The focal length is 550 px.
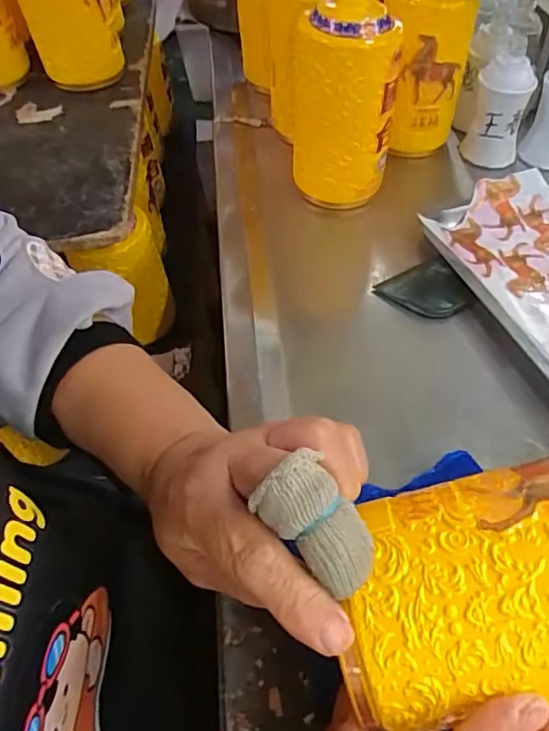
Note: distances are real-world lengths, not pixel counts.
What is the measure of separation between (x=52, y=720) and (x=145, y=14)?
0.788 meters

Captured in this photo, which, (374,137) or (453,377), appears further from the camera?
(453,377)

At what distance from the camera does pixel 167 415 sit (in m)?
0.296

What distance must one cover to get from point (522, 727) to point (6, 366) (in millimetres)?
287

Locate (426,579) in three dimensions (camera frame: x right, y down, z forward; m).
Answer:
(0.056, 0.078, 0.199)

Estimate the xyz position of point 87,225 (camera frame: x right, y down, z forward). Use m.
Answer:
(-0.160, -0.122, 0.481)

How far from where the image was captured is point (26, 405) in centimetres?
31.8

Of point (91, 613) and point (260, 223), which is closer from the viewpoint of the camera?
point (91, 613)

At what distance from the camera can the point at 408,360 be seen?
797 millimetres

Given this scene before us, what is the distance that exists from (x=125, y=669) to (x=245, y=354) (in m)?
0.309

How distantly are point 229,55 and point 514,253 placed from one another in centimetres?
50.5

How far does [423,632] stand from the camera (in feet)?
0.634

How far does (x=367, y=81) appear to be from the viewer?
0.423 meters

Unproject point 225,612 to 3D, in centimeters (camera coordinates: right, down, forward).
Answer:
(-2.5, 12.8, 29.2)

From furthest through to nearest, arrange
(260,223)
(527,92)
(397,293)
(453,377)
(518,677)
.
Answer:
1. (453,377)
2. (260,223)
3. (527,92)
4. (397,293)
5. (518,677)

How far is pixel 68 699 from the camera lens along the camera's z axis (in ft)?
0.902

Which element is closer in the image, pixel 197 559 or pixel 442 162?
pixel 197 559

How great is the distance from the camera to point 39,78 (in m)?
0.635

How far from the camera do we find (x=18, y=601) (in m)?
0.236

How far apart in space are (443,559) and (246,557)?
2.85 inches

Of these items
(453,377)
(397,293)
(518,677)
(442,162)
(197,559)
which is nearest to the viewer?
(518,677)

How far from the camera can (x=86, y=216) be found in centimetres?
48.7

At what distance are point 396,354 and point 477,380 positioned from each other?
0.396ft
